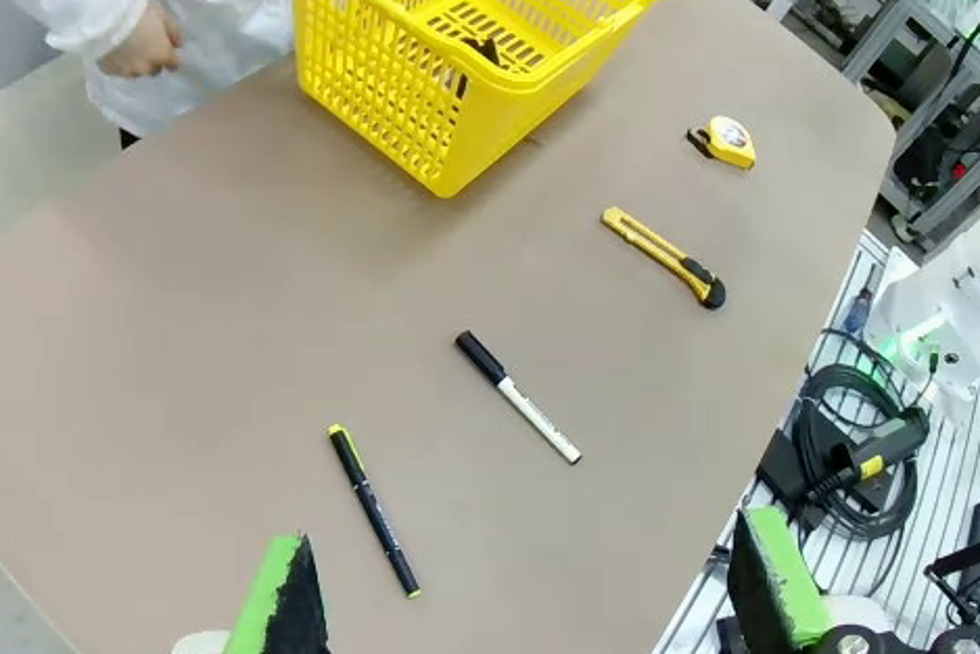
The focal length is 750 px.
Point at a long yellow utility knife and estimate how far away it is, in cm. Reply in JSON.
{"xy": [709, 289], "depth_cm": 71.2}
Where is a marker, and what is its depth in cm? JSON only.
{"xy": [467, 341], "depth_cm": 60.3}
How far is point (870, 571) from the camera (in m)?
0.807
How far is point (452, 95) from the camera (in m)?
0.551
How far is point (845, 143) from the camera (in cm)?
94.9
